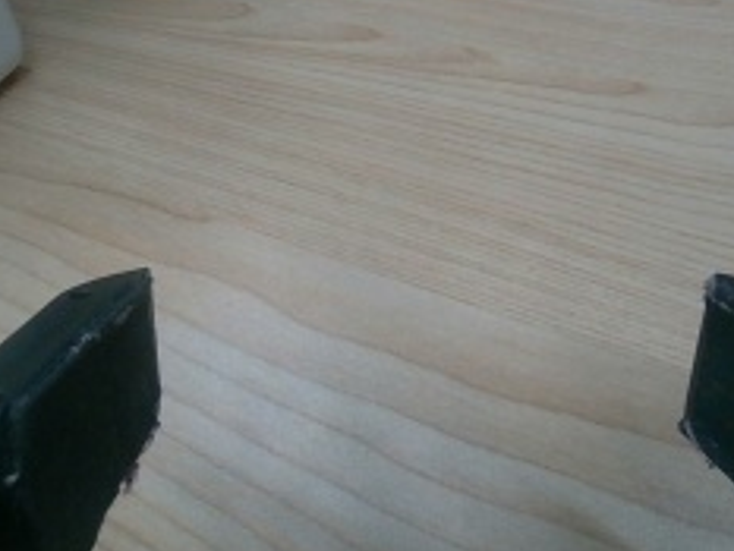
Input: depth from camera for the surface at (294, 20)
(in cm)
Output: 23.5
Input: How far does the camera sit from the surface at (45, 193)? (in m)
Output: 0.181
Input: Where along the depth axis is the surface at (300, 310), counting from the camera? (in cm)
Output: 15.1
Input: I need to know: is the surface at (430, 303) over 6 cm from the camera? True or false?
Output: True.
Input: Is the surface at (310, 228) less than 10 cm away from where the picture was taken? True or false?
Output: False.
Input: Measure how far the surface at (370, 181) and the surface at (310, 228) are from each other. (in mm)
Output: 22
